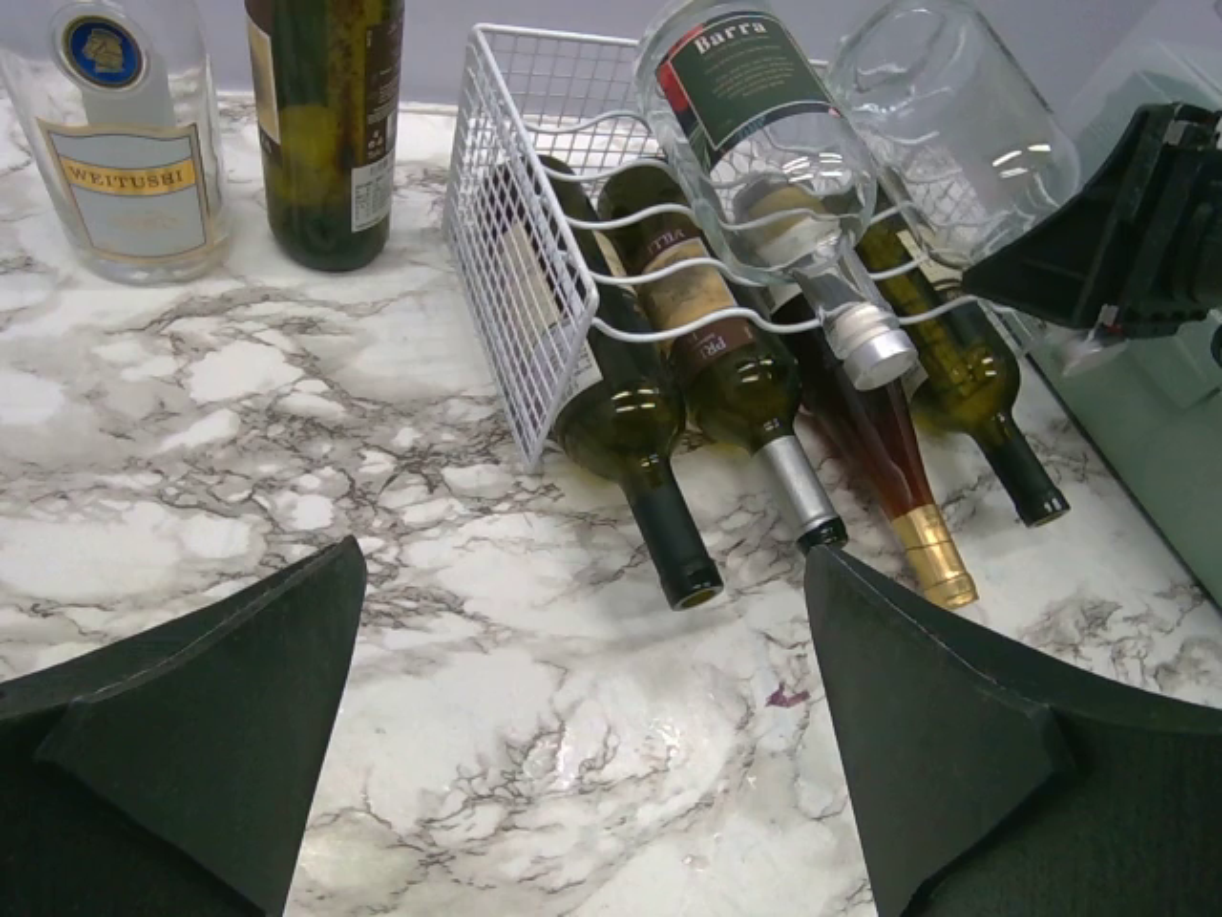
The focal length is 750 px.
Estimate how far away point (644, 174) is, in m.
0.499
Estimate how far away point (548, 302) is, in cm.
36.7
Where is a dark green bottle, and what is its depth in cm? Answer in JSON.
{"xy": [325, 56], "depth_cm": 36.1}
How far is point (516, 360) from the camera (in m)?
0.423
